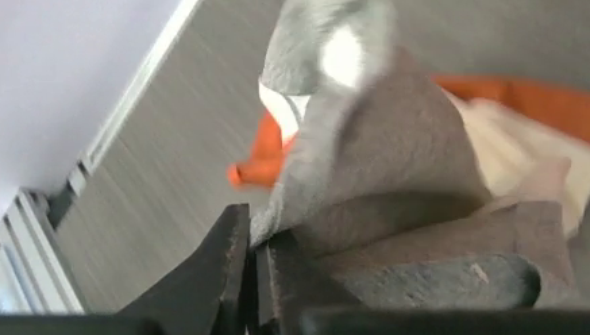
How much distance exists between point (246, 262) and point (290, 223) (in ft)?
0.072

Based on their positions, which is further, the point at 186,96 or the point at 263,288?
the point at 186,96

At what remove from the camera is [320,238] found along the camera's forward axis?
13.8 cm

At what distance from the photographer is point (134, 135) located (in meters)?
0.582

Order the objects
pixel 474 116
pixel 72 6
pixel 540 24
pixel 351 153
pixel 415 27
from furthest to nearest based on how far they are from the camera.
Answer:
pixel 72 6 > pixel 415 27 > pixel 540 24 > pixel 474 116 > pixel 351 153

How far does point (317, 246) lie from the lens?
0.452 ft

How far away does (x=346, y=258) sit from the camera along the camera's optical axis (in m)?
0.145

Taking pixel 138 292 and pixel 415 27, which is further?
pixel 138 292

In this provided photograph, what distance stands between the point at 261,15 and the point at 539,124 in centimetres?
26.6

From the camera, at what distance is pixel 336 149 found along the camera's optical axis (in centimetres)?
13.2

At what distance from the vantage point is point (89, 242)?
0.594m

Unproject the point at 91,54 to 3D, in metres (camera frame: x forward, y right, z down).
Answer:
(0.621, -0.223, -0.123)

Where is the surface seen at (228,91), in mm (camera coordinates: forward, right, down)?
(517, -60, -68)

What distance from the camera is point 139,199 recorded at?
56.1 cm

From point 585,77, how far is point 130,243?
16.07 inches

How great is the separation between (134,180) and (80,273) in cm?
11.7

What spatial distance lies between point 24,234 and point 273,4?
40.0 cm

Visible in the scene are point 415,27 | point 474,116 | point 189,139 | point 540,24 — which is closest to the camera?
point 474,116

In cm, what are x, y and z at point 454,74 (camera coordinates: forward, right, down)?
(38.7, 10.4, -6.1)

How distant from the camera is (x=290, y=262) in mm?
103

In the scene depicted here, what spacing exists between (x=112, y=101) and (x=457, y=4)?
427mm

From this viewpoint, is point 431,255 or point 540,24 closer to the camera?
point 431,255

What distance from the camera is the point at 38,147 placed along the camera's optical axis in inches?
25.86
